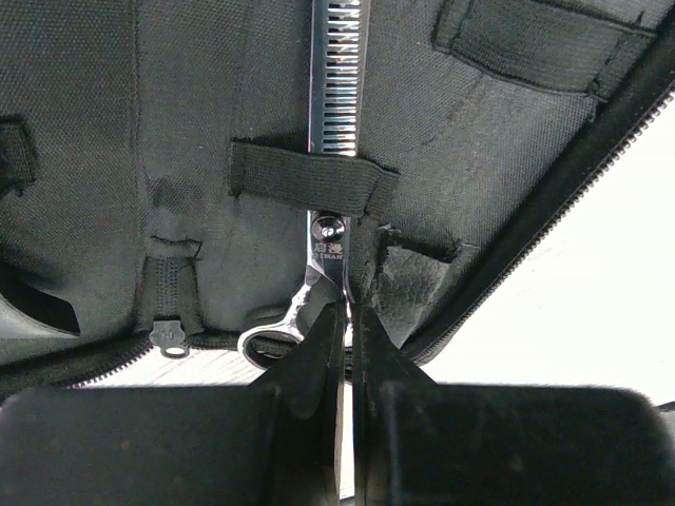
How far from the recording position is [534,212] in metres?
0.12

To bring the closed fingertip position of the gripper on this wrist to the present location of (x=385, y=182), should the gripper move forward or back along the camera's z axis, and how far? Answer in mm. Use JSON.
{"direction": "back", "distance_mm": 35}

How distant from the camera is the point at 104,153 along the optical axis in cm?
11.0

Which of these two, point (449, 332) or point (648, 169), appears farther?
point (449, 332)

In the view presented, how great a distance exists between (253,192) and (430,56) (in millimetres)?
53

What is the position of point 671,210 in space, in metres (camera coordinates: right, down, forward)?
(0.096, -0.012, 0.126)

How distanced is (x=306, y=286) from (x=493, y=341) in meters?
0.08

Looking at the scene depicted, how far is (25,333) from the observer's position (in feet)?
0.44

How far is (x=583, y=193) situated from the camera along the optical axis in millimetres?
115

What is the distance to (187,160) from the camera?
112 mm

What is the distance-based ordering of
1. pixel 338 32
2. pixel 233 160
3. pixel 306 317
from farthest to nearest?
pixel 306 317
pixel 233 160
pixel 338 32

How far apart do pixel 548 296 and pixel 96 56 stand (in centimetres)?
14.7

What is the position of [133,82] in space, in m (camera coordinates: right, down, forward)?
(-0.044, -0.037, 0.099)

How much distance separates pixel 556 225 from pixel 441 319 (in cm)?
4.9

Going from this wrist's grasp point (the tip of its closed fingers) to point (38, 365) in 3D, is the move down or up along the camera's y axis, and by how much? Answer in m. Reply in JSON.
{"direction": "down", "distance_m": 0.019}

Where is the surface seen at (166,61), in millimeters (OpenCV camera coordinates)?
(-36, -40, 96)

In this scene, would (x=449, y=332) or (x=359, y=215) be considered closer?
(x=359, y=215)

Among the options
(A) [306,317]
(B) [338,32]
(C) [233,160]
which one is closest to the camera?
(B) [338,32]

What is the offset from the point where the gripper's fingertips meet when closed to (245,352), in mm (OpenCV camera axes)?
(-34, 15, 7)

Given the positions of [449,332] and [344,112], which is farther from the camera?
[449,332]

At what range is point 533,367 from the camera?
0.606ft

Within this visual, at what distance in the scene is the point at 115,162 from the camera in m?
0.11

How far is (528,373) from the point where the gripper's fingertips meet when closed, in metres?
0.09

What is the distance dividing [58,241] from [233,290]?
4.9 cm

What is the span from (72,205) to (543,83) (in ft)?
0.39

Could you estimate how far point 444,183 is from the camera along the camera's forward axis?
11.7 cm

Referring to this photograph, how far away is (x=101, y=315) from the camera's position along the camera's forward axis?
0.15m
